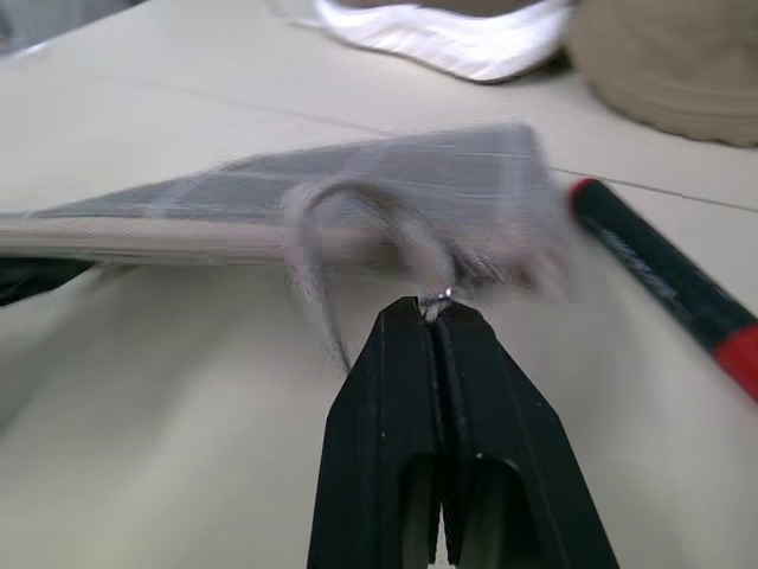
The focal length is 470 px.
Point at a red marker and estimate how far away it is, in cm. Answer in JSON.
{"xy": [663, 279], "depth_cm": 17.3}
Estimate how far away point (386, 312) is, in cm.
8.5
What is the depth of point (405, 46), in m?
0.36
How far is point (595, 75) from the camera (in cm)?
27.4
